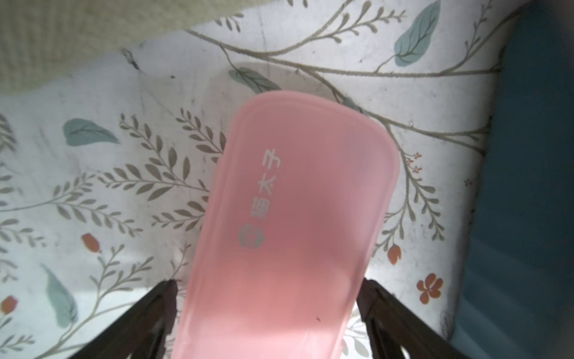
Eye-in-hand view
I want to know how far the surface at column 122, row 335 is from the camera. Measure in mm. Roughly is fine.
approximately 69 millimeters
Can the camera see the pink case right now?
yes
